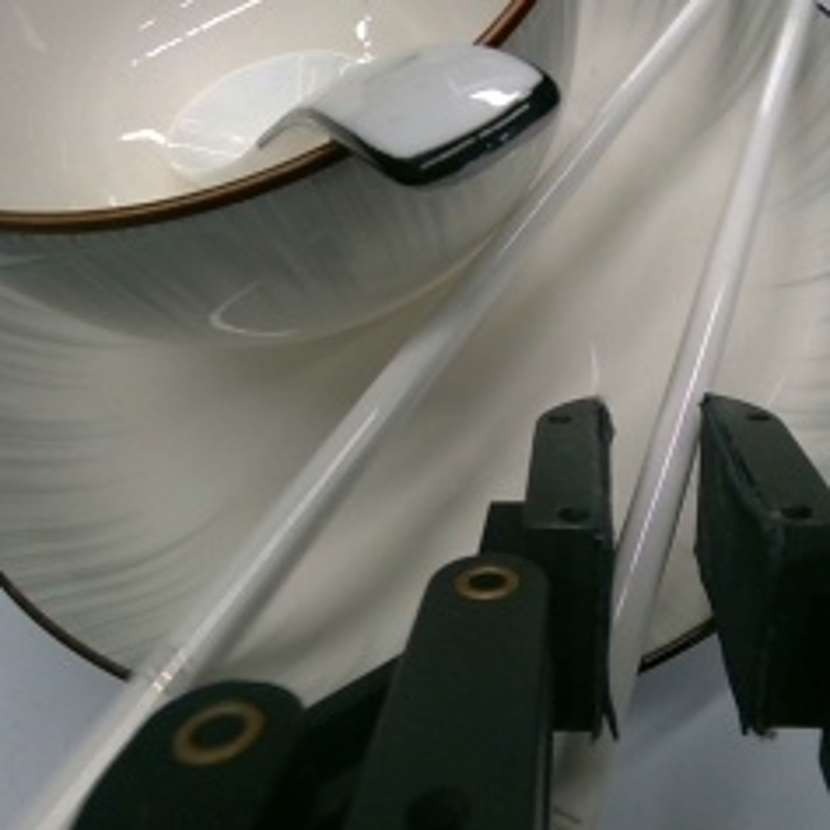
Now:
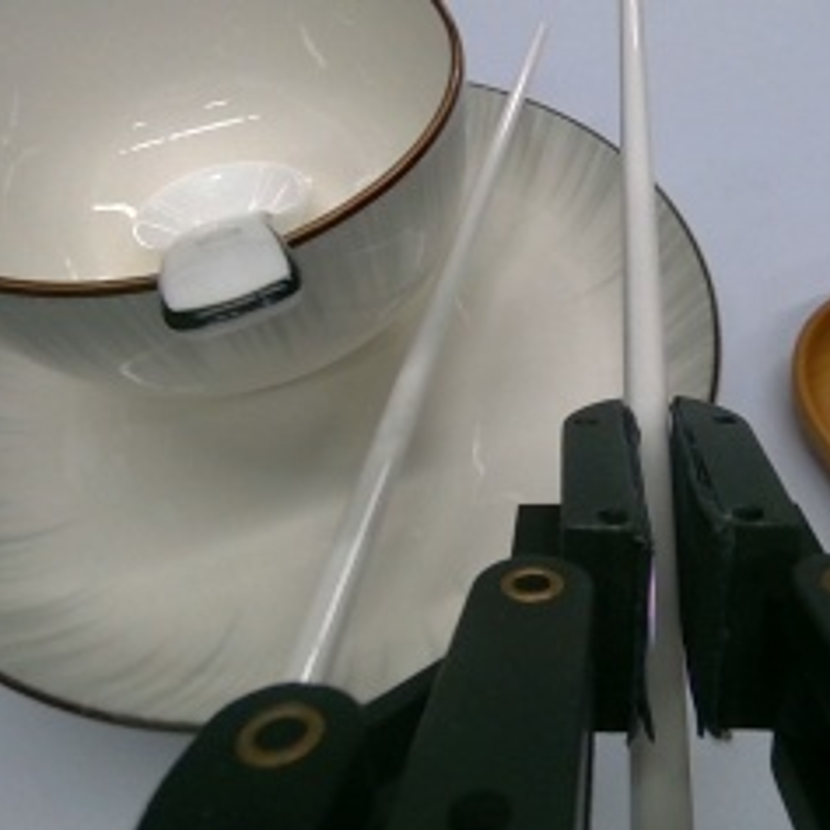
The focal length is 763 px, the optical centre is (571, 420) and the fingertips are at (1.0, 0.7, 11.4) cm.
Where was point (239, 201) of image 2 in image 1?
[284, 103]
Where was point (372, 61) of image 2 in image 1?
out of view
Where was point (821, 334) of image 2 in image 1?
out of view
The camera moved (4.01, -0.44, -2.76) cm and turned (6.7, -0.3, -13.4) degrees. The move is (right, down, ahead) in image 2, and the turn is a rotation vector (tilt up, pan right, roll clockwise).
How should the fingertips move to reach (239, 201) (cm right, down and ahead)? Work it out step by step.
Same point in image 1: (284, 103)
Lens distortion: small
With the camera's turn undone = (284, 103) rotated by (-6.7, 0.3, 13.4) degrees = (369, 149)
Shift in x = 369 - 239 = 130 px
Pixels from centre = 369 - 571 = -202 px
Depth = (focal length * move right - pixels from centre * move ahead) / shift = (763 * 4.01 - (-202) * (-2.76)) / 130 = (3059.63 - 557.52) / 130 = 2502.11 / 130 = 19.2 cm
Right of the camera = (x - centre x) * depth / focal length = (239 - 571) * 19.2 / 763 = -8.4 cm
Down from the camera = (y - centre y) * depth / focal length = (201 - 420) * 19.2 / 763 = -5.5 cm
From the fingertips = (right, down, depth) - fingertips = (-8.4, -5.5, 19.2) - (1.0, 0.7, 11.4) = (-9.4, -6.2, 7.8) cm
Between the fingers? no
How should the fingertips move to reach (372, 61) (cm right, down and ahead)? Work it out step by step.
Same point in image 1: out of view, so can't triangulate
Depth ~ 17.5 cm
Right of the camera = (x - centre x) * depth / focal length = (372 - 571) * 17.5 / 763 = -4.6 cm
Down from the camera = (y - centre y) * depth / focal length = (61 - 420) * 17.5 / 763 = -8.2 cm
From the fingertips = (right, down, depth) - fingertips = (-4.6, -8.2, 17.5) - (1.0, 0.7, 11.4) = (-5.6, -8.9, 6.1) cm
Between the fingers? no
